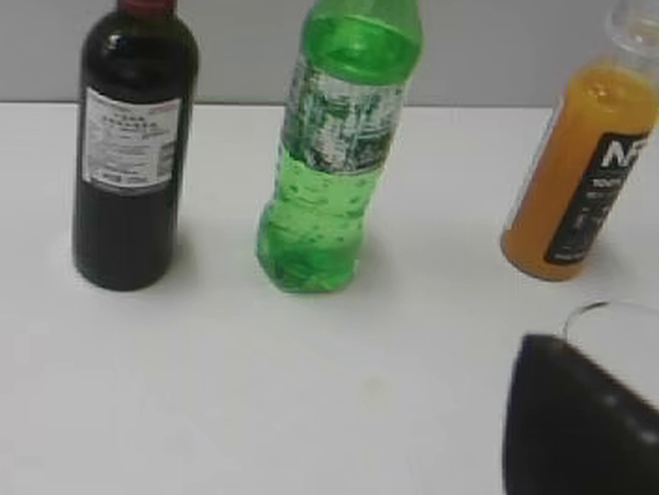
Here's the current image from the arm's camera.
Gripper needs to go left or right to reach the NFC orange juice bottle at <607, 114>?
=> right
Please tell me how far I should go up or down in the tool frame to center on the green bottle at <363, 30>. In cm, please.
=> down by 3.1
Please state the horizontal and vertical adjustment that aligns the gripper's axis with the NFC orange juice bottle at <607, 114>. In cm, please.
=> right by 20.1, down by 8.6
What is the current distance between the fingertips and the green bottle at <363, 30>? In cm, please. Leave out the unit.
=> 33.9
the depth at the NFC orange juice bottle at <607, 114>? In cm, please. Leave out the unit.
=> 49.6
